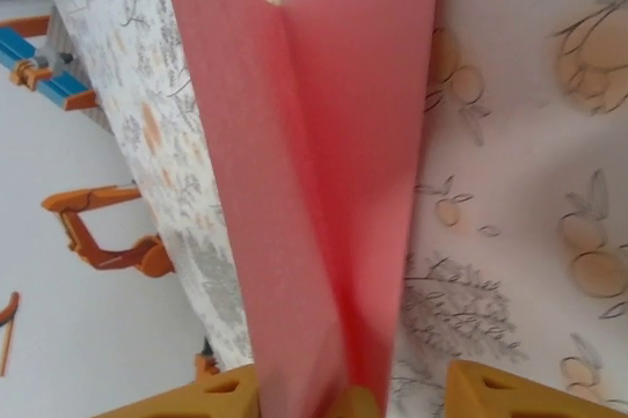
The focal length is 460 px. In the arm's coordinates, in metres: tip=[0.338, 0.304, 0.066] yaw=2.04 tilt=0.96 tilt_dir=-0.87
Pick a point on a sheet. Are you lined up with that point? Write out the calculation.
Sheet: pixel (567, 265)
Spot straight below the gripper: (518, 281)
Offset right in the image ~ 0.010 m
Offset up in the image ~ 0.013 m
Image right, in the arm's axes = (cos(yaw), sin(yaw)) = (cos(2.04), sin(2.04)) = (-0.452, 0.892)
Image up, in the arm's axes = (-sin(yaw), cos(yaw)) = (-0.892, -0.452)
Move = offset right * image right + offset up * image up = 0.010 * (-0.452, 0.892) + 0.013 * (-0.892, -0.452) = (-0.016, 0.003) m
New position = tip + move = (0.338, 0.304) + (-0.016, 0.003) = (0.322, 0.307) m
Length of the move = sqrt((-0.016)**2 + 0.003**2) = 0.016 m
Lined up (within 0.02 m)? 0.016 < 0.02, so yes
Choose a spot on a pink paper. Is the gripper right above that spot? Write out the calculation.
Pink paper: pixel (308, 86)
Spot straight below the gripper: (518, 281)
Offset right in the image ~ -0.066 m
Offset up in the image ~ 0.036 m
Image right, in the arm's axes = (cos(yaw), sin(yaw)) = (cos(2.04), sin(2.04)) = (-0.452, 0.892)
Image up, in the arm's axes = (-sin(yaw), cos(yaw)) = (-0.892, -0.452)
Move = offset right * image right + offset up * image up = -0.066 * (-0.452, 0.892) + 0.036 * (-0.892, -0.452) = (-0.002, -0.075) m
New position = tip + move = (0.338, 0.304) + (-0.002, -0.075) = (0.336, 0.229) m
Length of the move = sqrt((-0.002)**2 + (-0.075)**2) = 0.075 m
Lined up (within 0.02 m)? 0.075 >= 0.02, so no
